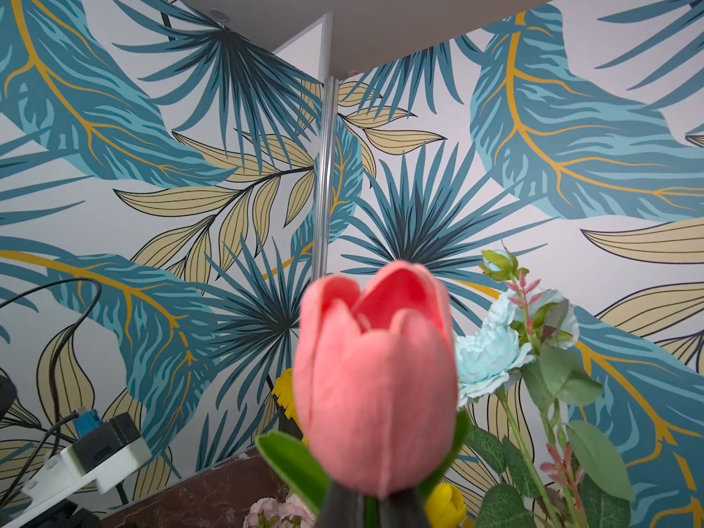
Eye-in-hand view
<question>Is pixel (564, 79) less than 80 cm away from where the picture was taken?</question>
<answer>yep</answer>
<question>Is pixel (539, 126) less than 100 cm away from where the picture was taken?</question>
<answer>yep</answer>
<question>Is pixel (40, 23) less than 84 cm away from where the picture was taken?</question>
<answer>yep</answer>
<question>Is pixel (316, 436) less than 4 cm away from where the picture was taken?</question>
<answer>nope</answer>
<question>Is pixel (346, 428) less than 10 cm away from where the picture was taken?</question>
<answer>yep</answer>
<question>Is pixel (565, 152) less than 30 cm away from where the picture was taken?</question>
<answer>nope</answer>
